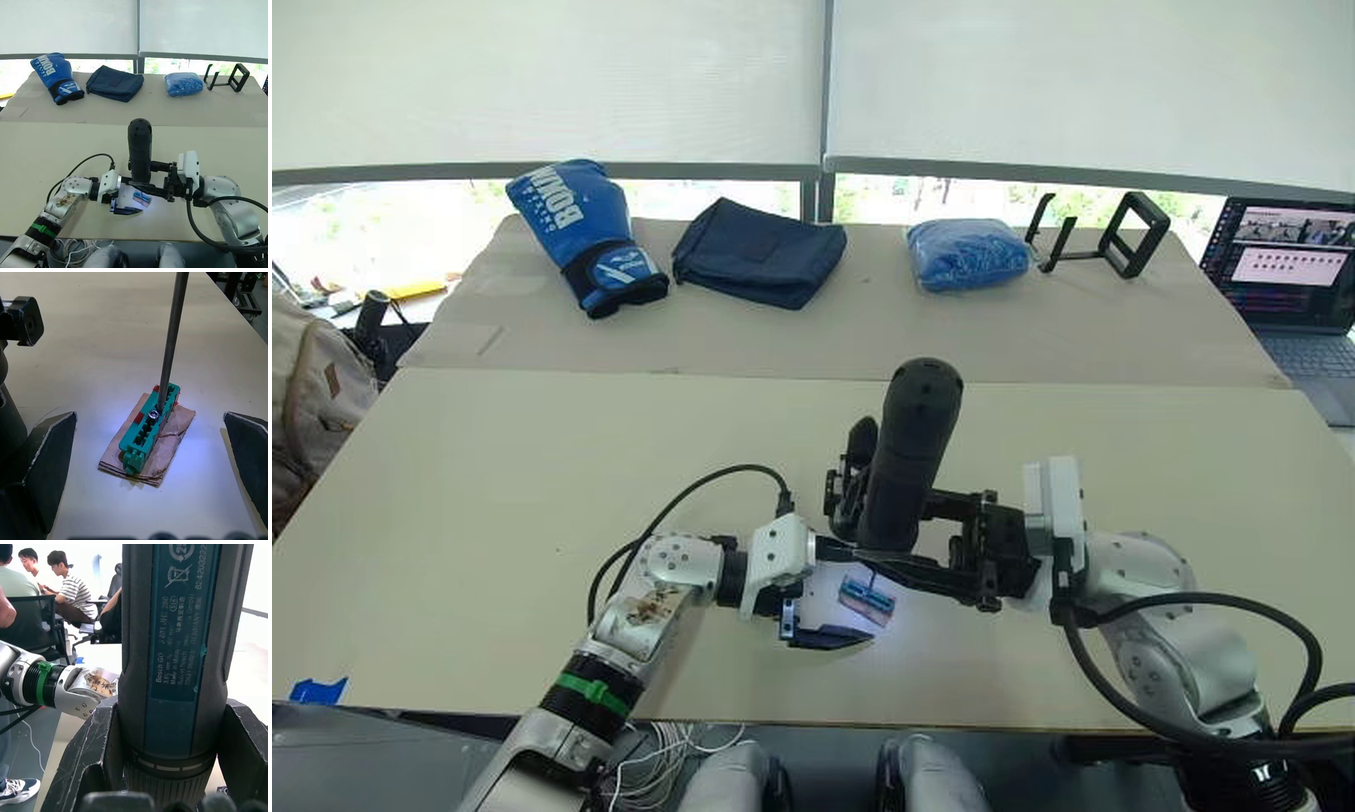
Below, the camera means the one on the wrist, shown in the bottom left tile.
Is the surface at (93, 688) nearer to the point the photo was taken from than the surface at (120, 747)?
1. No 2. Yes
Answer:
1.
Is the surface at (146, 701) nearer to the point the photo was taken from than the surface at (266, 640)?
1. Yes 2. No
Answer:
1.
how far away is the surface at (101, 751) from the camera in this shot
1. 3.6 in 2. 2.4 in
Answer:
2.
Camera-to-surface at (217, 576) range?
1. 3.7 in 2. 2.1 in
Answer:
2.
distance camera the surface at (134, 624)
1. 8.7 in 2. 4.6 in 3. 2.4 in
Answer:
3.
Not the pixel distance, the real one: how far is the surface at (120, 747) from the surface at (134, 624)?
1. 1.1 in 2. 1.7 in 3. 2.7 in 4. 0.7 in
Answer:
2.
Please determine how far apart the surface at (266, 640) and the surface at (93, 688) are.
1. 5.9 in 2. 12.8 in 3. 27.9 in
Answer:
3.
